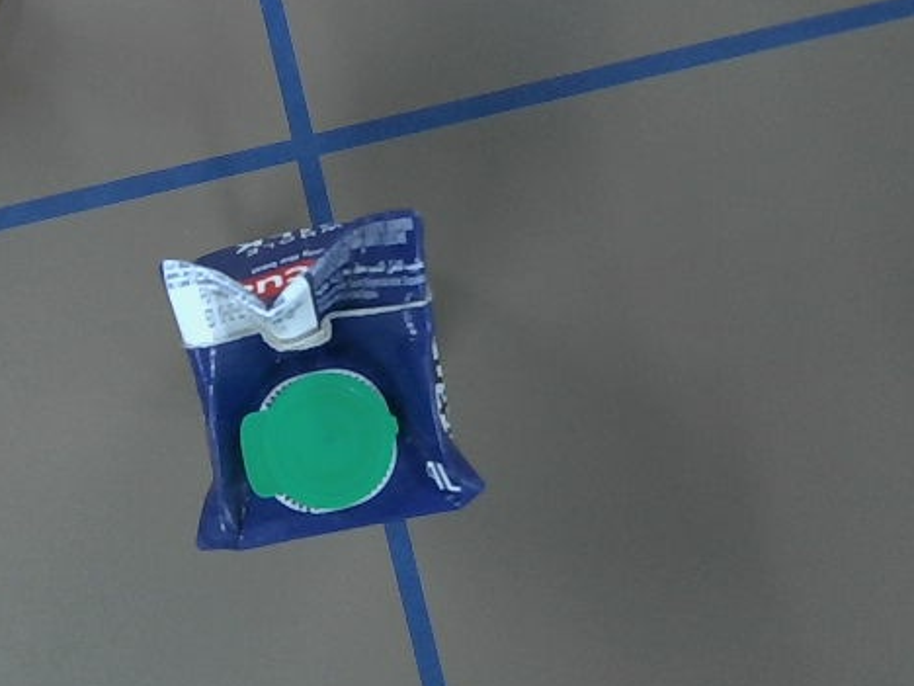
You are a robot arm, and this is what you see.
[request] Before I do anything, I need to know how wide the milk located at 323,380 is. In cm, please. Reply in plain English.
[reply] The span of the milk located at 323,380 from edge to edge is 5.5 centimeters.
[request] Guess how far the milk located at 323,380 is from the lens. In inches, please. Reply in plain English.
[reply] Along the camera's viewing axis, the milk located at 323,380 is 8.1 inches out.
